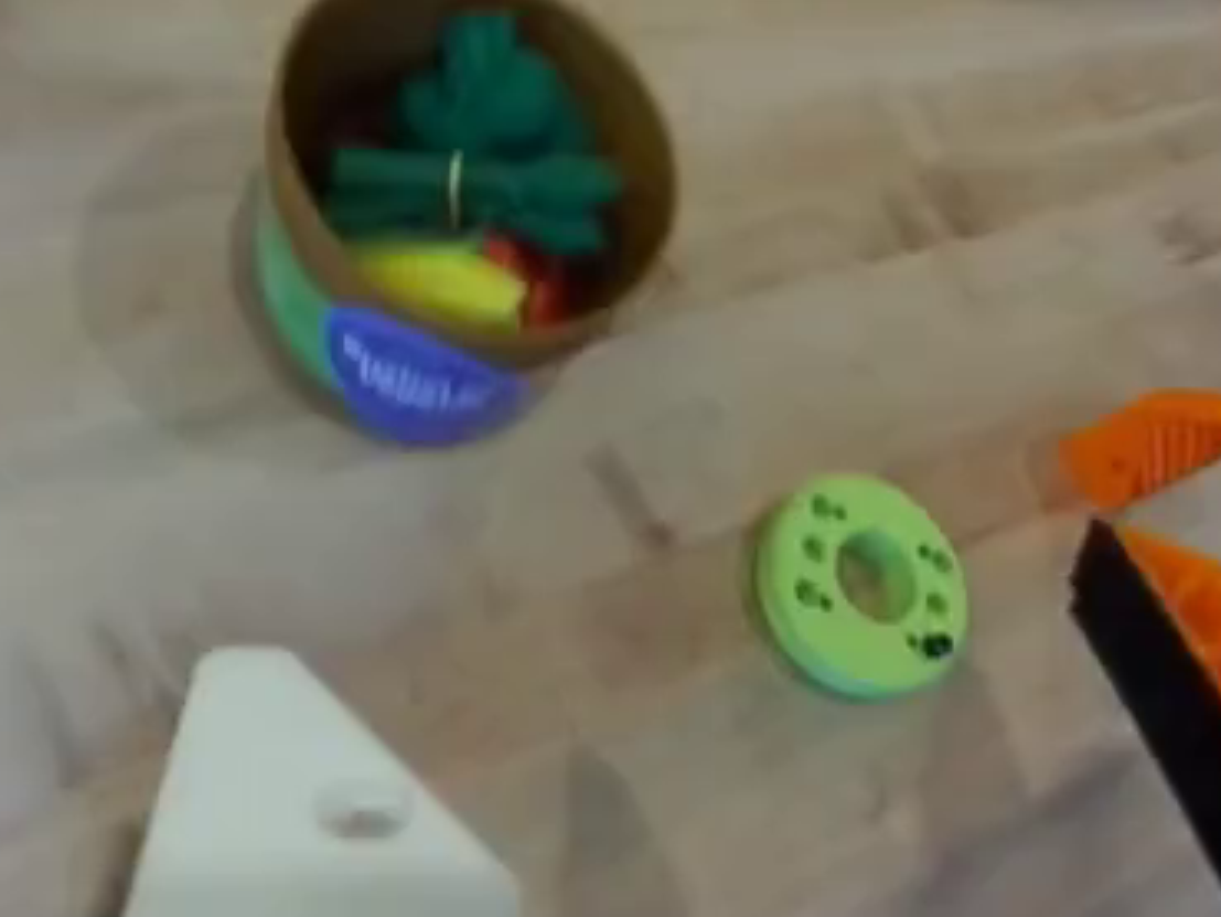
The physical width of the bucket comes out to 15.4 cm.
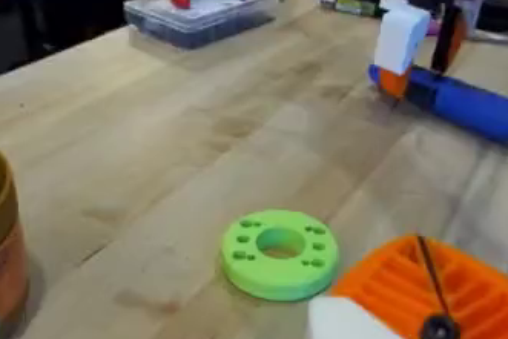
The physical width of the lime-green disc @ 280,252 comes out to 8.6 cm.
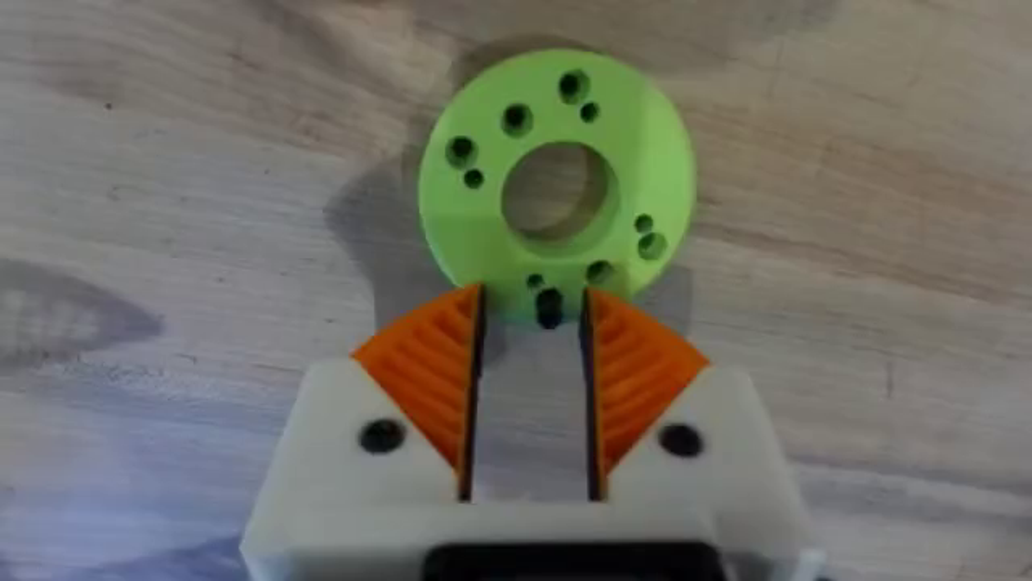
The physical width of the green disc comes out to 9.5 cm.
